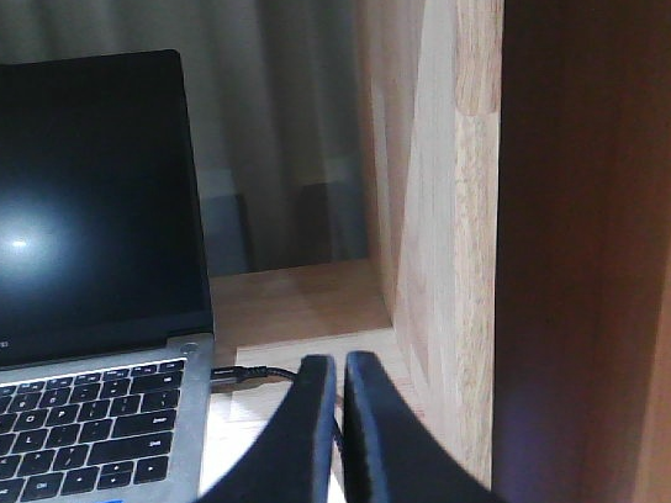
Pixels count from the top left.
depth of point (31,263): 0.455m
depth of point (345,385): 0.104m
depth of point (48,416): 0.388m
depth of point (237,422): 0.372m
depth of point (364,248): 0.640m
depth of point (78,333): 0.454m
